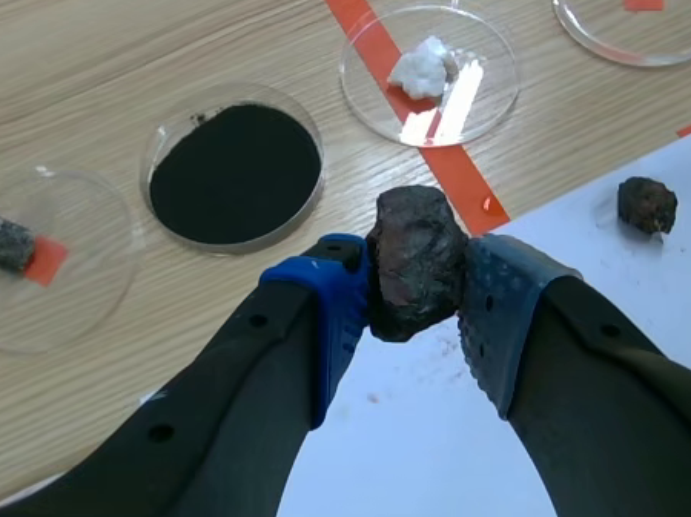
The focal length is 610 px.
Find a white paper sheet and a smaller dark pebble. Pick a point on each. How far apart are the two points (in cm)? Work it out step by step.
White paper sheet: pixel (466, 488), depth ≈ 23.7 cm
Smaller dark pebble: pixel (648, 201), depth ≈ 26.0 cm
Offset in the image plane ≈ 14.2 cm
Depth offset = 26.0 - 23.7 = 2.3 cm
Distance = √(offset in the image plane² + depth offset²) = √(14.2² + 2.3²) = 14.4 cm
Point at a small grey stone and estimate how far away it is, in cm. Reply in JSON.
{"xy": [0, 240], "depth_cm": 26.5}
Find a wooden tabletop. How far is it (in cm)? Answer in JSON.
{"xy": [80, 14], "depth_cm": 34.1}
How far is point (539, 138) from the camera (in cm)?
29.6
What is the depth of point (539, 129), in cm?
29.8
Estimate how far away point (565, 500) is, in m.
0.107
